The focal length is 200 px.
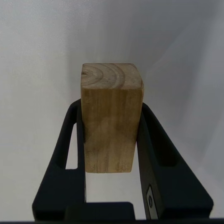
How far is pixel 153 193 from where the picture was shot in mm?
76

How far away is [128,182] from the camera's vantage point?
0.647ft

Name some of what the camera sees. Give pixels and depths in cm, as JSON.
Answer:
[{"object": "arched building blocks", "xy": [111, 118], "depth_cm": 10.2}]

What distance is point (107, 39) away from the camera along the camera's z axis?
0.12m

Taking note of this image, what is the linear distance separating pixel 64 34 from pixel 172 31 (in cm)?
6.5

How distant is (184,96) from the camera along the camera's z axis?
0.14 m

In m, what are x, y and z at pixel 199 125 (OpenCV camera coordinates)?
(0.066, 0.010, 0.158)

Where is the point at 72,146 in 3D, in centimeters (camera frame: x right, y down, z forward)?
(-3.5, 3.0, 17.3)

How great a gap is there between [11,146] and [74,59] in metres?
0.11

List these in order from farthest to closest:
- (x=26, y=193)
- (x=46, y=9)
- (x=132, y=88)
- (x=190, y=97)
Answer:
(x=26, y=193) → (x=190, y=97) → (x=46, y=9) → (x=132, y=88)

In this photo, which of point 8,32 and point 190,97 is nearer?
point 8,32

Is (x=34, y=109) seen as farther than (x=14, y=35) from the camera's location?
Yes

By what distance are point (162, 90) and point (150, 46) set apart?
0.03 metres

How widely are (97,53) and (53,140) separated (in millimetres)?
86

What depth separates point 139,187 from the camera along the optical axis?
0.659 ft

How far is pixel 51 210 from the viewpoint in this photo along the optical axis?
0.200 ft

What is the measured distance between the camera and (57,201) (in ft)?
0.21

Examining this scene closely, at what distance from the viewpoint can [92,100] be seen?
0.314 feet
